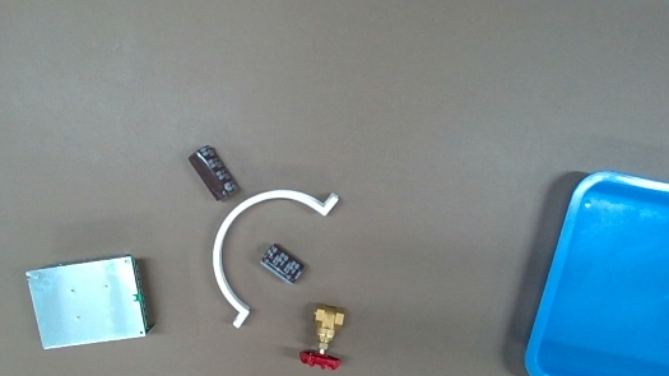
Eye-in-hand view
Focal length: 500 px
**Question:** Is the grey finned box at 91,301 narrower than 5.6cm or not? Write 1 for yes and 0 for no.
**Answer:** 0

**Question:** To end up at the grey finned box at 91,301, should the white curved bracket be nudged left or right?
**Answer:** left

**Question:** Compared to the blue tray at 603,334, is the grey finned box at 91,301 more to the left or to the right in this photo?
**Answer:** left

